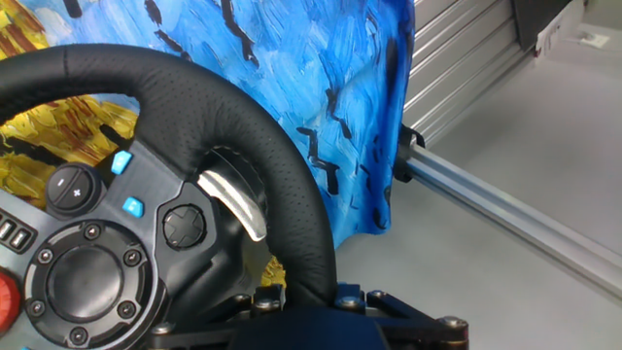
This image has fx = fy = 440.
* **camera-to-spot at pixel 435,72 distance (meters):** 0.625
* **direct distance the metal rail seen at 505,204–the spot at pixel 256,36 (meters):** 0.310
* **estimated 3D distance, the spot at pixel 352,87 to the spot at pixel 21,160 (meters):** 0.318
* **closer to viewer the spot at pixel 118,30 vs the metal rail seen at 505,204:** spot at pixel 118,30
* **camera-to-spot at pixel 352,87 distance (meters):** 0.485
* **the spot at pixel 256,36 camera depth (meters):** 0.398
